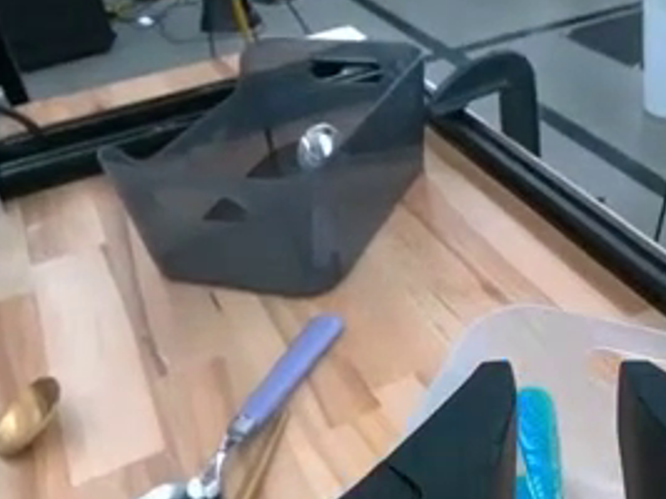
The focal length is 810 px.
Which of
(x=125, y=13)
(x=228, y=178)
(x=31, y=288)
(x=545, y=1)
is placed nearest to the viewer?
(x=228, y=178)

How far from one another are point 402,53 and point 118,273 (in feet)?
0.779

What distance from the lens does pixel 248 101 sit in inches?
23.96

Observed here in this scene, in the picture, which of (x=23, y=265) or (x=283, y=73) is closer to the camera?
(x=23, y=265)

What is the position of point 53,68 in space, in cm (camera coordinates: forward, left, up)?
(341.9, 105.2, 70.2)

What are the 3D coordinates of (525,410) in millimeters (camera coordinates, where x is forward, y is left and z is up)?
(313, -76, -64)

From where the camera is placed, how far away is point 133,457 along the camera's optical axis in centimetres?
40.0

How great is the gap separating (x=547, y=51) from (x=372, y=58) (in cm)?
239.2

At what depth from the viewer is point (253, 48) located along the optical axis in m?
0.602

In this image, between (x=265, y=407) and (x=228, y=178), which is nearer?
(x=265, y=407)

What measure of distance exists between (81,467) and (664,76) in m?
2.167

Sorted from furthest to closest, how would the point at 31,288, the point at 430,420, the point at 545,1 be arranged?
the point at 545,1
the point at 31,288
the point at 430,420

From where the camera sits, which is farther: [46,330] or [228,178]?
[46,330]

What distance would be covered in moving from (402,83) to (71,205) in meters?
0.257

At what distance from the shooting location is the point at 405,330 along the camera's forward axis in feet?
1.448

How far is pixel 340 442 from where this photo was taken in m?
0.383

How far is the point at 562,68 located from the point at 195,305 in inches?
94.92

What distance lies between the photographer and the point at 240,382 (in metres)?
0.429

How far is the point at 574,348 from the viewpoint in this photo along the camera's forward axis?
12.09 inches

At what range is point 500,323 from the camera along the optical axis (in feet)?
1.012

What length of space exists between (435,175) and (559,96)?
2052 mm

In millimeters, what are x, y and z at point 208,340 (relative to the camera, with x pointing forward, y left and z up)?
(464, 65, -50)

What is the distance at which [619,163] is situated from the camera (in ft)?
6.841
